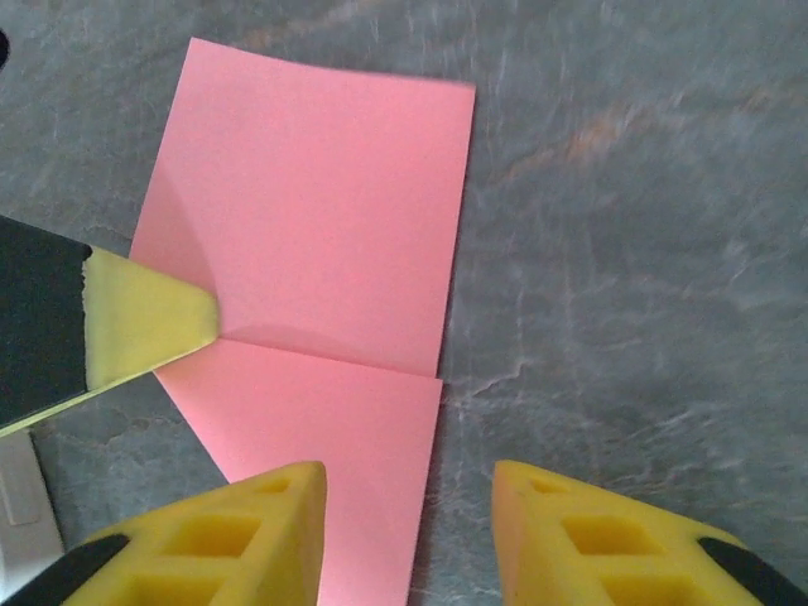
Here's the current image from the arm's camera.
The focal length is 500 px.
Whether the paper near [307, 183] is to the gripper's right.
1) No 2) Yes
1
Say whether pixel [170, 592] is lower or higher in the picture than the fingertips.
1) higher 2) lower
2
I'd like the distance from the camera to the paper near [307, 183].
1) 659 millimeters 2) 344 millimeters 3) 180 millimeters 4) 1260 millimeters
3
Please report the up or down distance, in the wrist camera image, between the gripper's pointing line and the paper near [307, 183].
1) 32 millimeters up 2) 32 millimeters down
1
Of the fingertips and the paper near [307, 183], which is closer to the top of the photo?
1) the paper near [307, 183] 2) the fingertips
1
